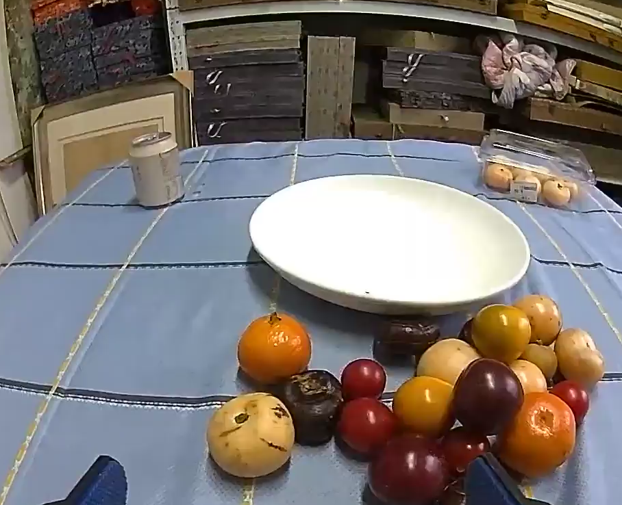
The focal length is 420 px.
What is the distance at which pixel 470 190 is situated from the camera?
56.9 centimetres

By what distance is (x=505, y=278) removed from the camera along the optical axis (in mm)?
332

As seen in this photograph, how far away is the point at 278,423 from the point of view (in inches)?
7.79

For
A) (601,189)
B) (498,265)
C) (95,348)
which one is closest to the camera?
(95,348)

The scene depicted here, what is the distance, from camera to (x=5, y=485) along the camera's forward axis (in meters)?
0.183

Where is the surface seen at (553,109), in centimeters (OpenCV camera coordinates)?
(83.8, -54.7, 125.3)

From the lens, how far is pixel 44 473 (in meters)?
0.195

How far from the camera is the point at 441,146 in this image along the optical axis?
753 mm

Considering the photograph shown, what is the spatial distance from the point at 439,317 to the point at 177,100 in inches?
51.21

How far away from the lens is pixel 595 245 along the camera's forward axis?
0.445 m

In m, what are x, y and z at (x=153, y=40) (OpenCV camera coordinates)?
(-0.560, -0.819, 1.357)

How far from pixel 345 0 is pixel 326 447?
1418mm

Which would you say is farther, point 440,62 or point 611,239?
point 440,62

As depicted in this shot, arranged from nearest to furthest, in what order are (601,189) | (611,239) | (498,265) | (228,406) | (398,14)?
(228,406)
(498,265)
(611,239)
(398,14)
(601,189)

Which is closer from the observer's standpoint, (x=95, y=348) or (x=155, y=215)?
(x=95, y=348)

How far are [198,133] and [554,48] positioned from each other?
1.384m

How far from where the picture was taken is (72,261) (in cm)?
41.2

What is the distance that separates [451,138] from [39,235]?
4.469ft

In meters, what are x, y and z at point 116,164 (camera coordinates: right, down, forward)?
(-0.353, -0.177, 0.715)

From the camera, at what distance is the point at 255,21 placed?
1348mm

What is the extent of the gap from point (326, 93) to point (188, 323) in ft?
4.275

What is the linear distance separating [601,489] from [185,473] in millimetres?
254

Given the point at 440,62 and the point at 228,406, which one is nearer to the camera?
the point at 228,406
